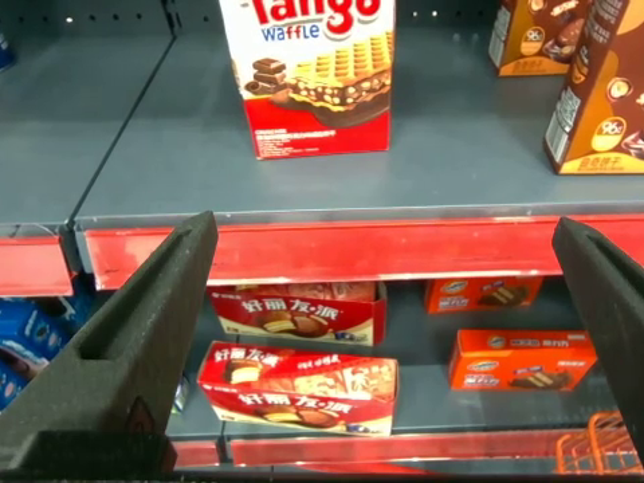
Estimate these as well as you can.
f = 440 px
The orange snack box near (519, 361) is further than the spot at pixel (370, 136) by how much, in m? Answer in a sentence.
The depth gap between the spot at pixel (370, 136) and the farther orange snack box near (519, 361) is 0.239m.
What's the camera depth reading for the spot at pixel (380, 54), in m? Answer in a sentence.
The range from the camera to the spot at pixel (380, 54) is 0.262m.
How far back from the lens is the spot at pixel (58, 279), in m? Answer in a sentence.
From the lens, the spot at pixel (58, 279) is about 0.291m away.
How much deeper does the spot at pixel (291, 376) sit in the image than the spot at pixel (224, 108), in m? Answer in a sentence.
Along the viewing axis, the spot at pixel (291, 376) lies beyond the spot at pixel (224, 108) by 0.149m.
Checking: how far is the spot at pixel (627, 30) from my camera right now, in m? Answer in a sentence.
Relative to the camera, the spot at pixel (627, 30) sits at a depth of 0.217m.
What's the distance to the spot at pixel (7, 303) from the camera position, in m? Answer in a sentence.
The spot at pixel (7, 303) is at a depth of 0.583m.
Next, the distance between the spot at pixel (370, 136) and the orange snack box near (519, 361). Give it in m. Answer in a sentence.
Measured in 3D, the distance from the spot at pixel (370, 136) to the orange snack box near (519, 361) is 0.398m.
